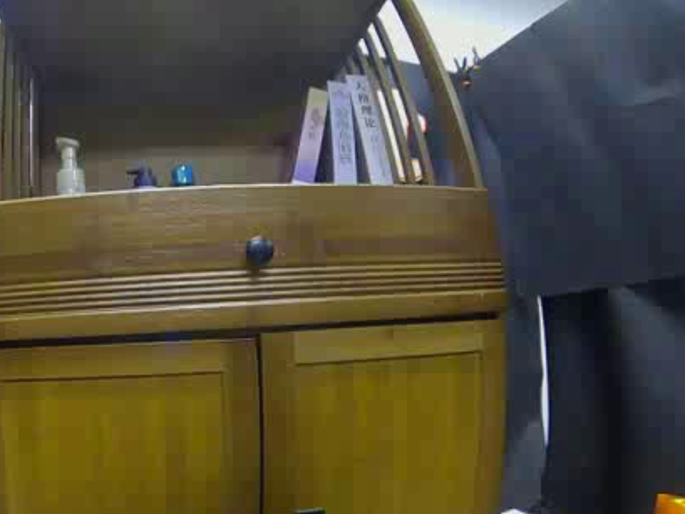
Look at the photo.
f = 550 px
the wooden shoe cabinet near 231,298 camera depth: 45.9 cm.
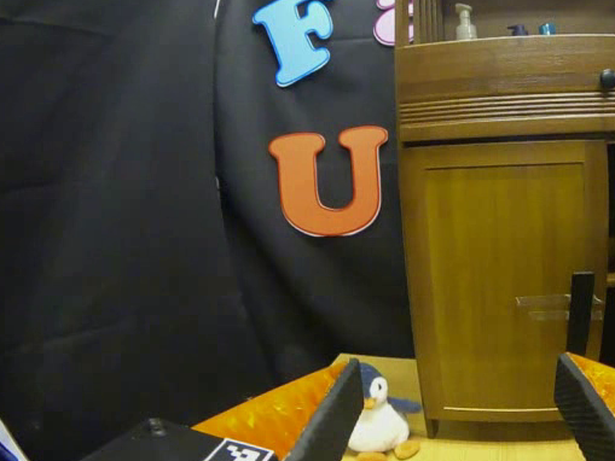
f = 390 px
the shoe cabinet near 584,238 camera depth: 38.2 cm.
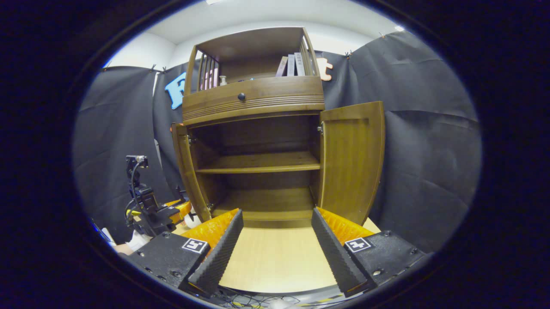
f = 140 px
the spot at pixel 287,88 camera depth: 39.6 cm.
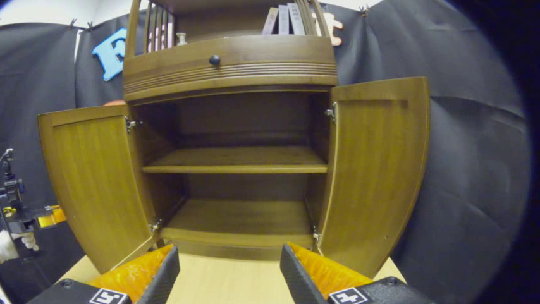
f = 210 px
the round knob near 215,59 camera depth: 39.3 cm.
